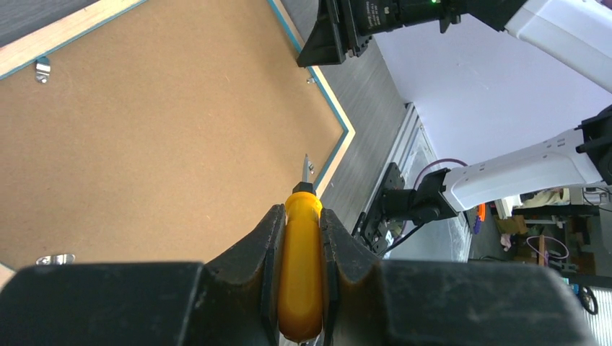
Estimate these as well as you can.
> Can you tell how far the surface at (191, 73) is from the camera, in cm?
34.5
> the surface at (593, 112) further than 100 cm from cam
No
> Find the real distance, not the image one, between the surface at (191, 73) and the surface at (540, 230). Report lengths in cm.
501.3
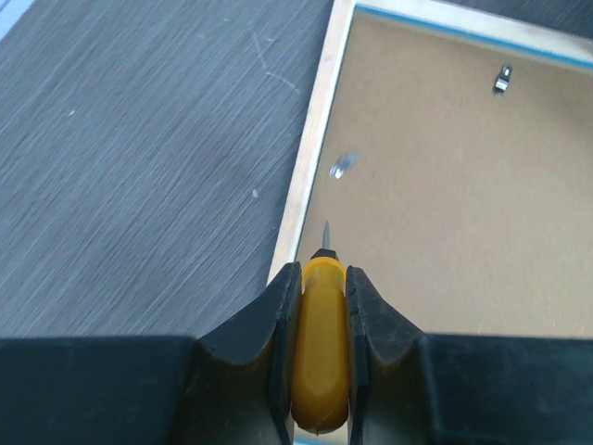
> Can you tell how far the surface at (460, 259) is from the camera, in cm?
28.0
> the surface at (18, 135) further than 70 cm from cam
No
> Find the real distance, not the image one, between the surface at (415, 238) and the surface at (560, 230). Report lengths in cm.
10.6
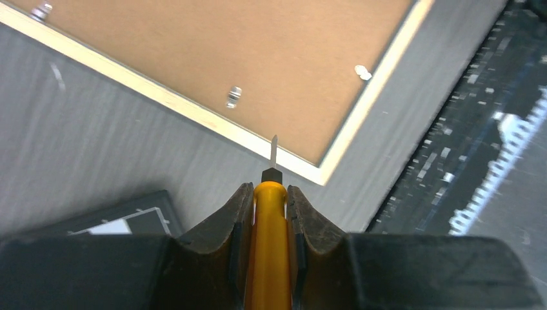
> Can you tell how far the surface at (382, 13) is from the camera, in cm?
28.4
> the surface at (127, 135) further than 60 cm from cam
No
> Find the real distance, not the image one, between the surface at (486, 15) and the surface at (422, 105). Report lengths in cm.
11.9
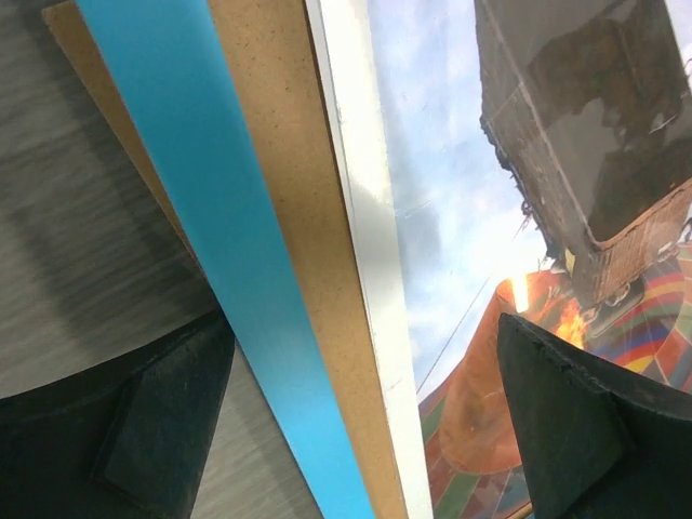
> Can you tell how far the surface at (559, 227) is from the camera, in cm?
19.9
> the surface at (102, 356) further than 6 cm from cam
Yes
> Find the real distance, not the image one, between the surface at (280, 227) and the surface at (559, 227). Report lengths in cm.
12.8
